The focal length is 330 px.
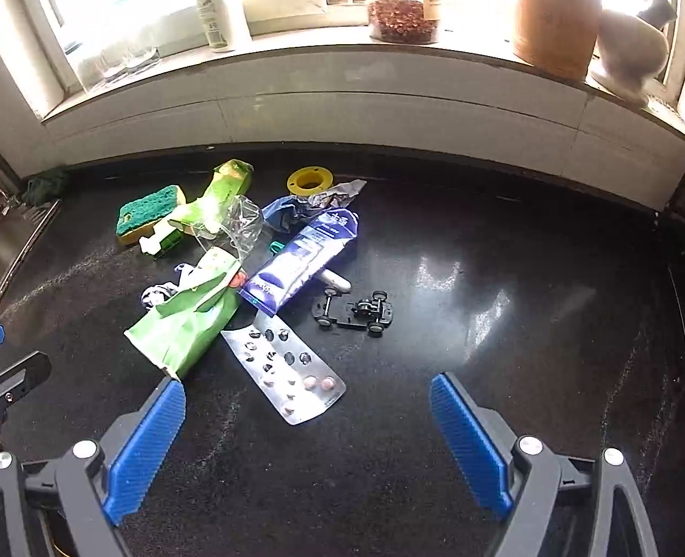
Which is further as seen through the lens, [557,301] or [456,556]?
[557,301]

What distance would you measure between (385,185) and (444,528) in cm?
37.6

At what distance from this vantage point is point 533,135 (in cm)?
31.1

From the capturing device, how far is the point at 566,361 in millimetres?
261

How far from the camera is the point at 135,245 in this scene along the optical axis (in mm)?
390

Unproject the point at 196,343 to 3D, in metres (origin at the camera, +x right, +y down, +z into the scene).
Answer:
(-0.127, 0.057, 0.264)

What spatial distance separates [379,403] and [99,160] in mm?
645

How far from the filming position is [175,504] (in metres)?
0.21

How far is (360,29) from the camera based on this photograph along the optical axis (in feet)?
1.03

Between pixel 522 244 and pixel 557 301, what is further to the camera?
pixel 522 244

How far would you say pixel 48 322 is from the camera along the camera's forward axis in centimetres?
33.0

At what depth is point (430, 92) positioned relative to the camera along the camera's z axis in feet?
1.02

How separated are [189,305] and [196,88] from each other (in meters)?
0.29

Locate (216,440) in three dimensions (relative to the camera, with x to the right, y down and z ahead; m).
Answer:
(-0.107, 0.141, 0.247)

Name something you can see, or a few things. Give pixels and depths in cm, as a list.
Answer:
- blue pouch [302, 260]: 31.6 cm
- toy car [355, 311]: 30.2 cm
- blister strip [284, 373]: 27.9 cm

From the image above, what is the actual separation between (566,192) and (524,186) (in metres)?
0.06

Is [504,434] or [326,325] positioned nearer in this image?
[504,434]

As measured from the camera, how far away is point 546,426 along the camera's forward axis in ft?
0.76
